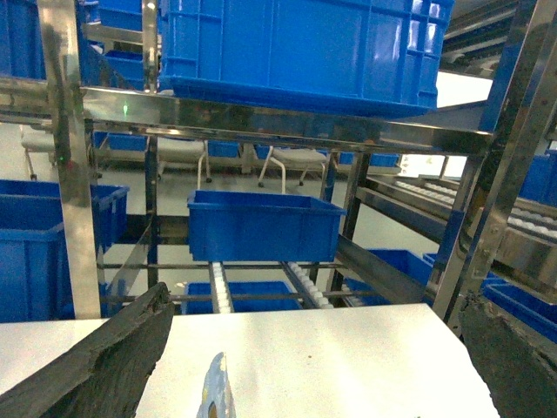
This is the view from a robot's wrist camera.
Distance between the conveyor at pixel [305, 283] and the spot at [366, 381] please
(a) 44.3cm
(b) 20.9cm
a
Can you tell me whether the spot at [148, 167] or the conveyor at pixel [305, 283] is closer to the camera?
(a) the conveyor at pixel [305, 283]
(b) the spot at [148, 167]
a
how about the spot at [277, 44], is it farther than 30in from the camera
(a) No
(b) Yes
a
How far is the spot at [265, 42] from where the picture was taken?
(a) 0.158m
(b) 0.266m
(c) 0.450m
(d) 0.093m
c
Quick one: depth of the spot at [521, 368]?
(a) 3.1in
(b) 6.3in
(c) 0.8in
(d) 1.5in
a
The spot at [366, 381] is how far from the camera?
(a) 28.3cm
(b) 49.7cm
b
